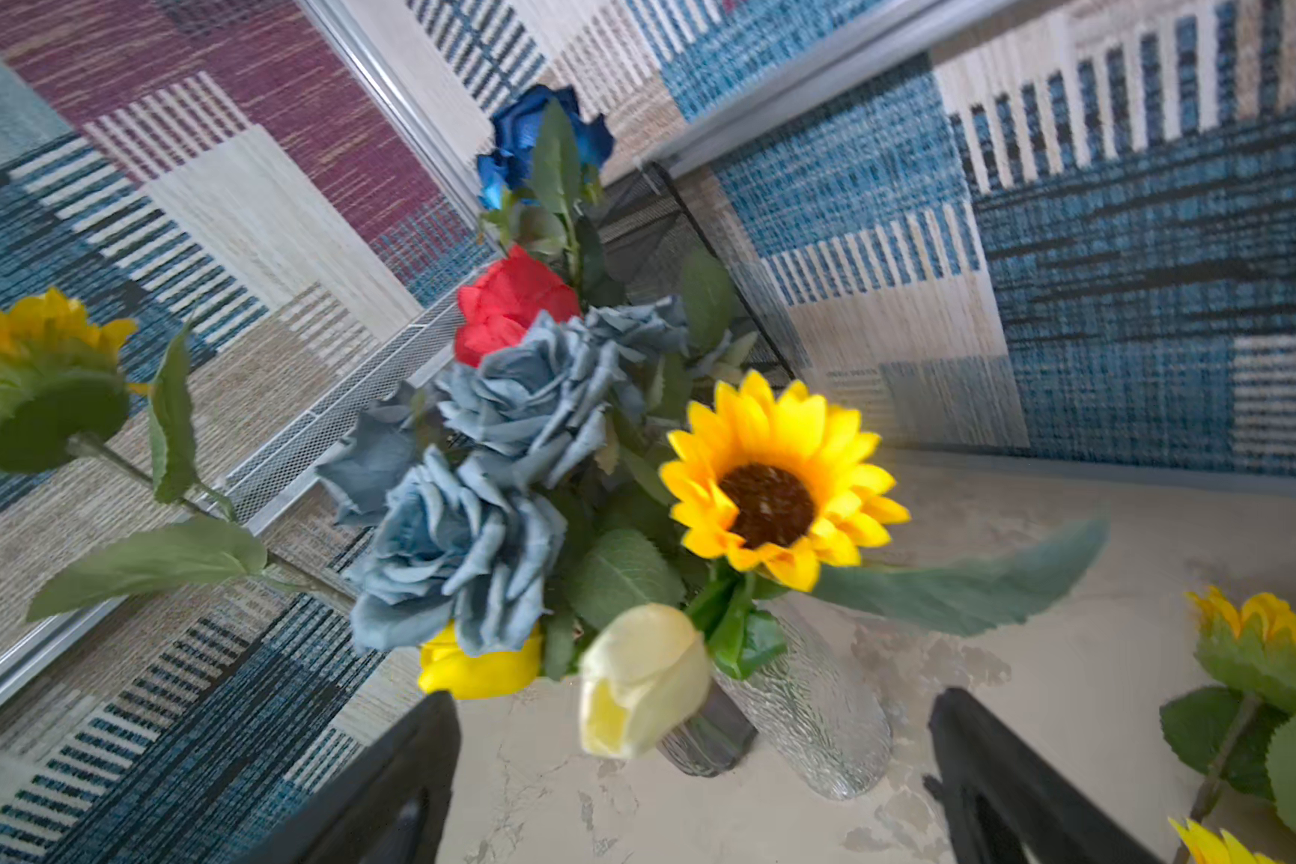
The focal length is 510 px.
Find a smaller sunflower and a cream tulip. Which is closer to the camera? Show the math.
Smaller sunflower: at (776, 498), depth ≈ 16.9 cm
Cream tulip: at (642, 677), depth ≈ 13.6 cm
Depths: 13.6 < 16.9
Answer: cream tulip
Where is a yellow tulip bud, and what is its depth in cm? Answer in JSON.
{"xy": [475, 665], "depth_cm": 19.3}
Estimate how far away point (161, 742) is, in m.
0.58
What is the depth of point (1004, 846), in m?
0.08
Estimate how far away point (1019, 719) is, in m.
0.36
